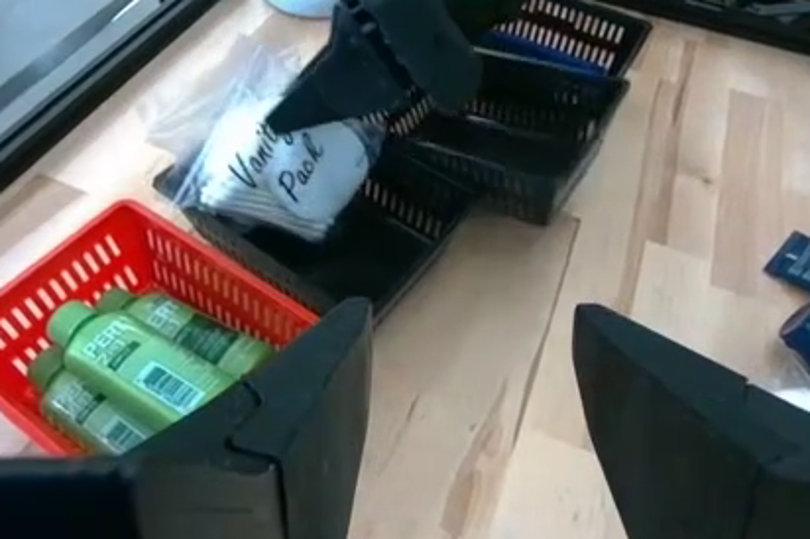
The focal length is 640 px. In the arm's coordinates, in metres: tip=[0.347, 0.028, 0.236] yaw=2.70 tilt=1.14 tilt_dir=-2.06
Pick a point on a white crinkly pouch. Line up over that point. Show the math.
White crinkly pouch: at (288, 166)
Going straight down, the gripper lands: below the image
Error right in the image ≈ -0.067 m
Error up in the image ≈ 0.213 m
Image right, in the arm's axes = (cos(yaw), sin(yaw)) = (cos(2.70), sin(2.70)) = (-0.904, 0.427)
Image up, in the arm's axes = (-sin(yaw), cos(yaw)) = (-0.427, -0.904)
Move = error right × image right + error up × image up = -0.067 × (-0.904, 0.427) + 0.213 × (-0.427, -0.904) = (-0.030, -0.221) m
New position = tip + move = (0.347, 0.028) + (-0.030, -0.221) = (0.317, -0.193) m
Length of the move = √((-0.030)² + (-0.221)²) = 0.223 m
Lined up before moving (within 0.02 m)? 0.223 ≥ 0.02, so no
